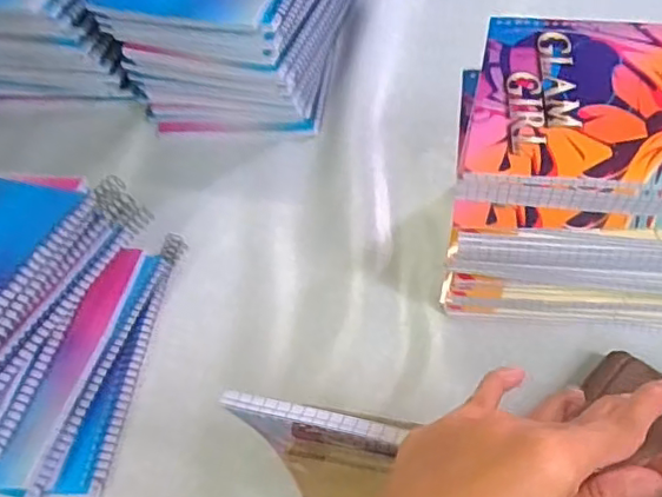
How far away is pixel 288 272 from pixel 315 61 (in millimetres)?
224

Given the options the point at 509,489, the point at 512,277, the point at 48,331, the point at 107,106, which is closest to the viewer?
the point at 509,489

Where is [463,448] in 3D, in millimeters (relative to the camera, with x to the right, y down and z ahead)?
(47, 70, 230)

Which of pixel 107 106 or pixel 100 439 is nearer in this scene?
pixel 100 439

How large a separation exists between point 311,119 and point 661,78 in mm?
338

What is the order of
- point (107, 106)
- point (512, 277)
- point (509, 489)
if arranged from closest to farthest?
point (509, 489)
point (512, 277)
point (107, 106)

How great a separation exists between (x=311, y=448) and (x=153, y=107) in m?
0.455

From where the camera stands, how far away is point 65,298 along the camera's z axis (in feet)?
1.741

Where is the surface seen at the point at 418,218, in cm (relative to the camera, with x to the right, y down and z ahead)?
(7.5, -2.4, 56.4)

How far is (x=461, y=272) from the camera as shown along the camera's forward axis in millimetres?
463

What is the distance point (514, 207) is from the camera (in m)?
0.403

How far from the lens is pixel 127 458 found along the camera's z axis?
48.3cm

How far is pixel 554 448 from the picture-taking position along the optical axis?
21.7cm

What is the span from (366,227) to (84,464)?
274 millimetres

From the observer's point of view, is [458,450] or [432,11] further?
[432,11]

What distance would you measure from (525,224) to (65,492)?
1.127ft

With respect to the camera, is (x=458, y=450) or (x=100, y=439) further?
(x=100, y=439)

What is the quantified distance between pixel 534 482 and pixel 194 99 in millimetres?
556

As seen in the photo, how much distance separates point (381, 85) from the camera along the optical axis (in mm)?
693

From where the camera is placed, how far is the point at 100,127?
0.739 meters

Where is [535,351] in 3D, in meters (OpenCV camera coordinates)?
(0.148, 0.074, 0.468)

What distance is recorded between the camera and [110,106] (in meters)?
0.741

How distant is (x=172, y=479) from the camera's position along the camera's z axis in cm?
46.4
